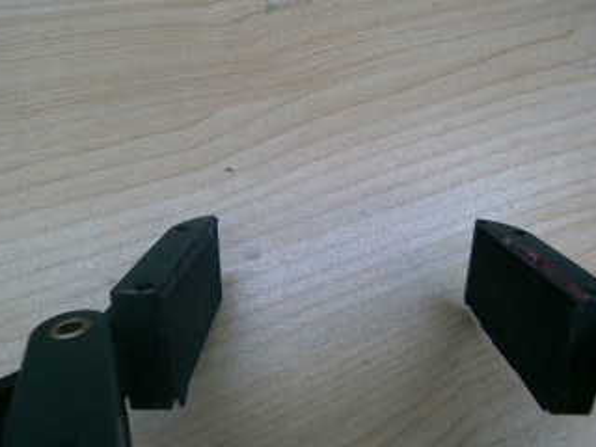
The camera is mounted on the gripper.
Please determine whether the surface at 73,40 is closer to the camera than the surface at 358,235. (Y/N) N
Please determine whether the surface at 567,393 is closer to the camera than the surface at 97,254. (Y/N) Y
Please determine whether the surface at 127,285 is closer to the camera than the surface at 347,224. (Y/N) Y
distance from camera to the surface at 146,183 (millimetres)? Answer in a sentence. It's 127 millimeters away.
